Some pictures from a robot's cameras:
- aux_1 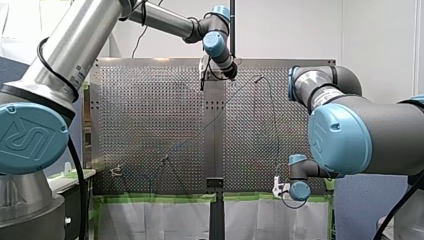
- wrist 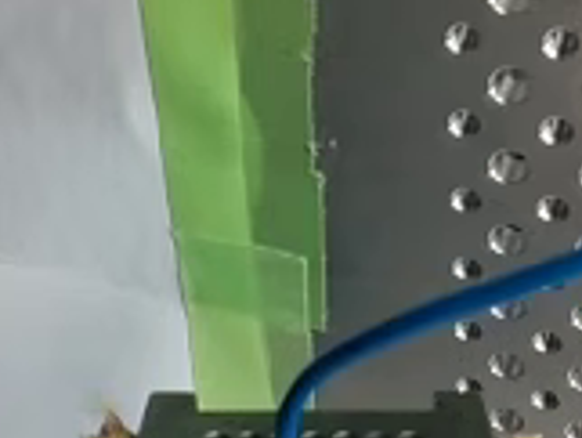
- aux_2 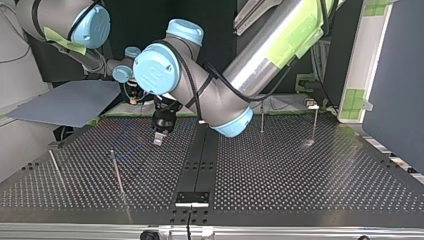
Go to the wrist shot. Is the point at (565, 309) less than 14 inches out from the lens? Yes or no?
Yes.
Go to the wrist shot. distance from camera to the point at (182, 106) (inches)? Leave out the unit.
10.7
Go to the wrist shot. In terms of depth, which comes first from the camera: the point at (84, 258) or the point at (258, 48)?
point at (258, 48)
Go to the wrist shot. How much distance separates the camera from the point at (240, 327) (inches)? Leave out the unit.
12.2
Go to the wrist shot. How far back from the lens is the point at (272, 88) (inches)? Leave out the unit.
10.2
